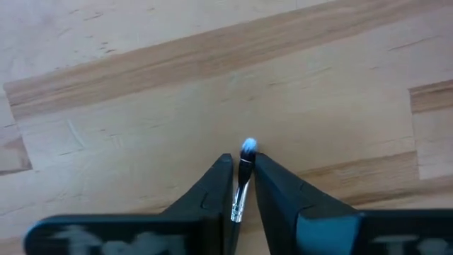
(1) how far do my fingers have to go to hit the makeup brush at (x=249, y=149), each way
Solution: 0.1 cm to the right / 0.8 cm up / 0.1 cm back
